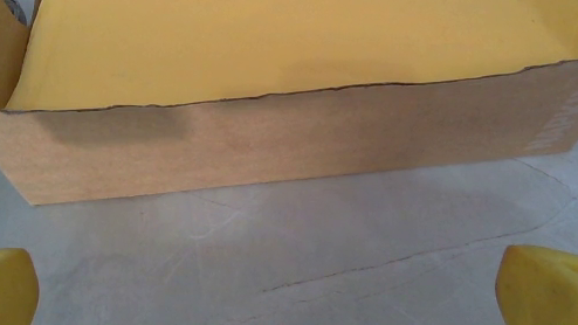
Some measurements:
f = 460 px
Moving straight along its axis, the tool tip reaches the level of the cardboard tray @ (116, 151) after 4.6 centimetres.
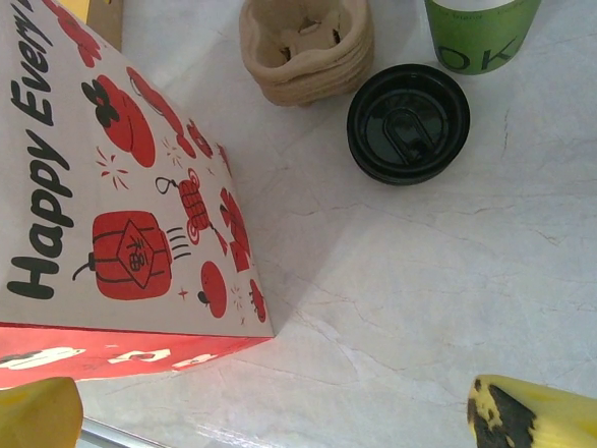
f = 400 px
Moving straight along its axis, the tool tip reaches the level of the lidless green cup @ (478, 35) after 24.2 centimetres.
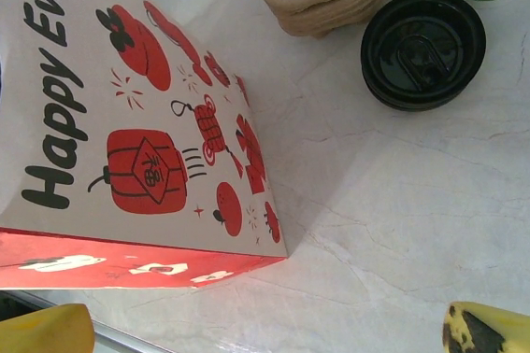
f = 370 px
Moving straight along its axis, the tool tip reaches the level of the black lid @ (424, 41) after 25.3 centimetres.
